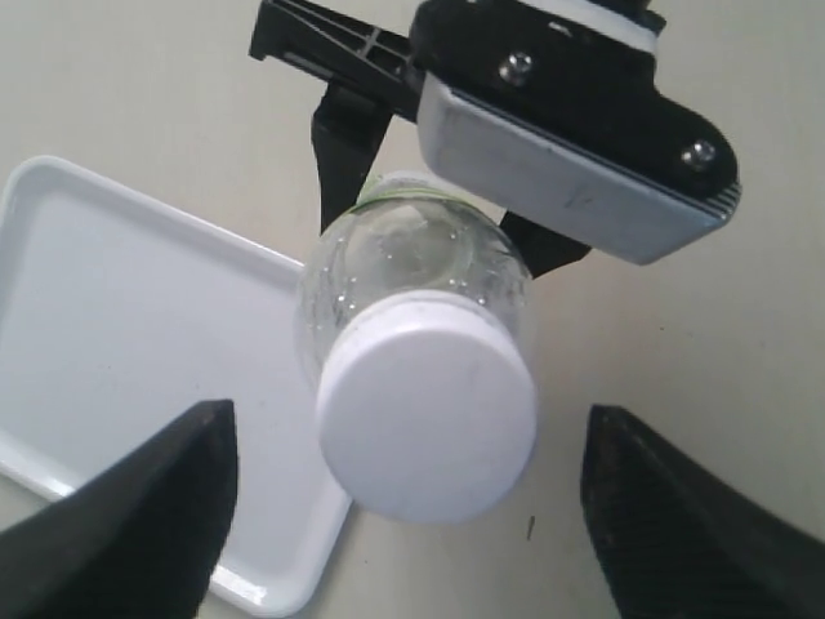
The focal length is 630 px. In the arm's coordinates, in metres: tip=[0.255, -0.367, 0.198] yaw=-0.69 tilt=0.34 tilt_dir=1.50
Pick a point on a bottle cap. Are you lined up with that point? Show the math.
Bottle cap: at (428, 406)
Going straight down, the gripper lands at: (418, 450)
Gap right in the image ≈ 0.003 m
Gap up in the image ≈ 0.010 m
Image right, in the arm's axes = (cos(yaw), sin(yaw)) = (cos(-0.69), sin(-0.69)) = (0.771, -0.637)
Image up, in the arm's axes = (-sin(yaw), cos(yaw)) = (0.637, 0.771)
Move = gap right × image right + gap up × image up = 0.003 × (0.771, -0.637) + 0.010 × (0.637, 0.771) = (0.009, 0.006) m
Target = tip + move = (0.255, -0.367) + (0.009, 0.006) = (0.264, -0.361) m
Length of the move = √(0.009² + 0.006²) = 0.011 m
Lined up (within 0.02 m)? 0.011 < 0.02, so yes
